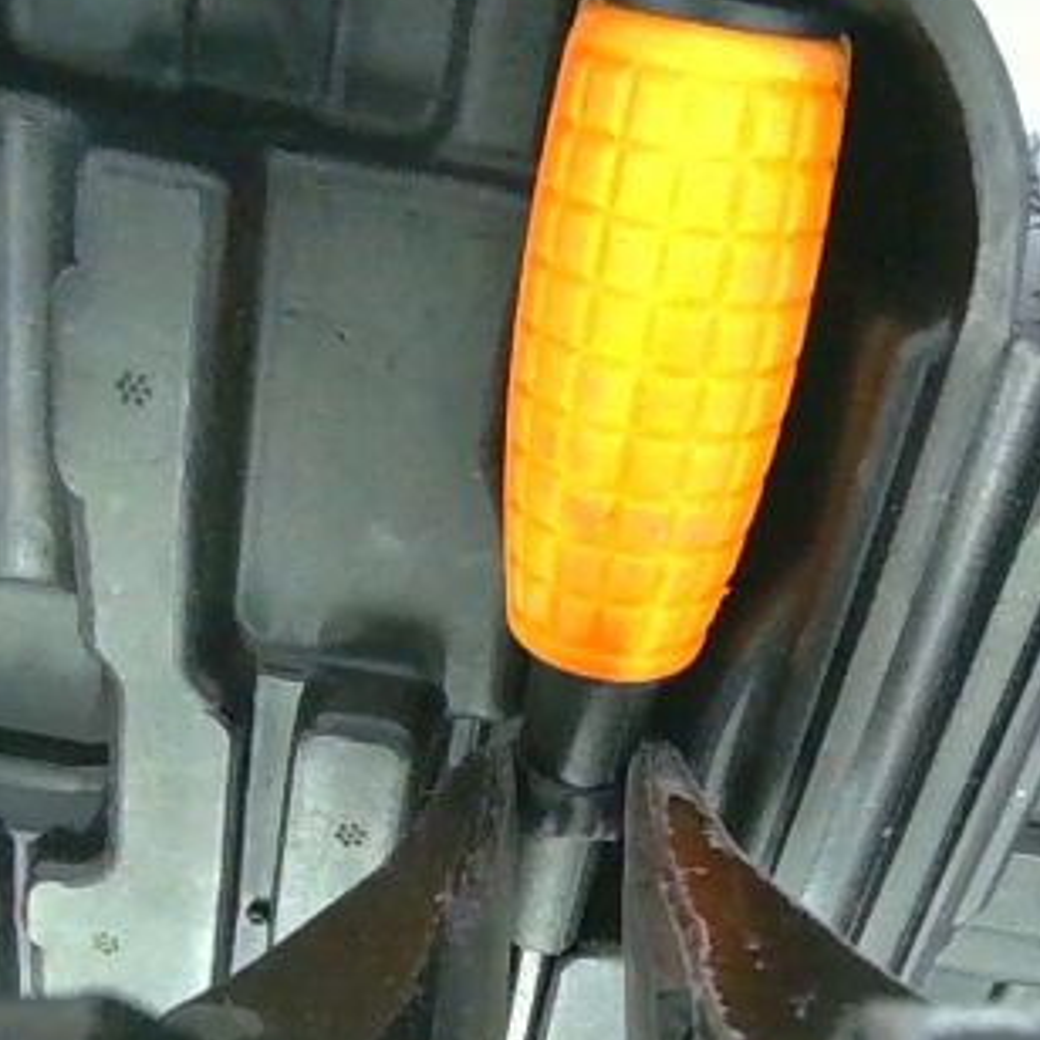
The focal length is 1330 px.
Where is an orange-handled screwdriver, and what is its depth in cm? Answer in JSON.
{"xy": [700, 106], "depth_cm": 10.3}
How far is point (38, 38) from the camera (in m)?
0.12
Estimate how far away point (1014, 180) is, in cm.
10.8
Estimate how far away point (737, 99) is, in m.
0.10
